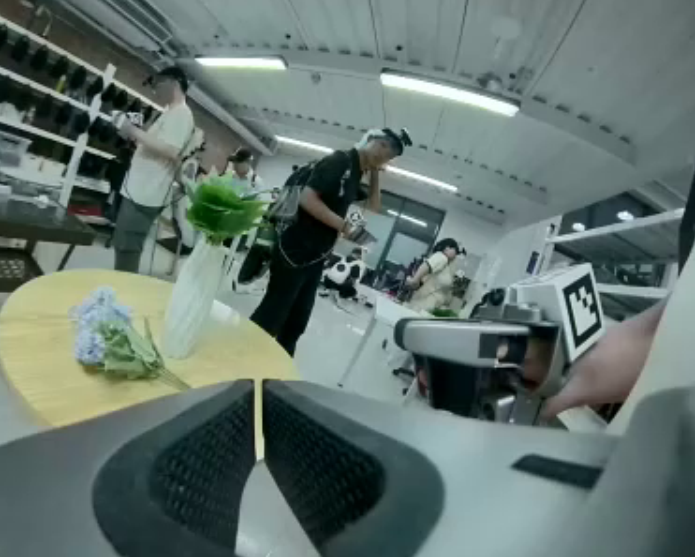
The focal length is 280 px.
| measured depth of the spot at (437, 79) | 2.09 m. |
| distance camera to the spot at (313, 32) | 2.23 m. |
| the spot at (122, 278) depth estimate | 0.57 m. |
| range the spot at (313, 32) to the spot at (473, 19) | 1.50 m. |
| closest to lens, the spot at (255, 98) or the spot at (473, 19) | The spot at (473, 19). |
